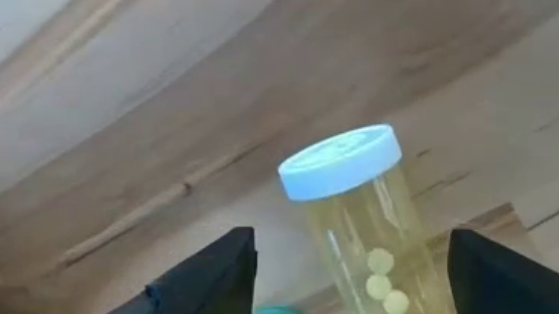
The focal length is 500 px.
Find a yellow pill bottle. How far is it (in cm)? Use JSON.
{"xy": [340, 176], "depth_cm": 10.9}
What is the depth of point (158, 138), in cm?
13.9
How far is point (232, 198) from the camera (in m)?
0.139
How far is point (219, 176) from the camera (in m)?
0.138
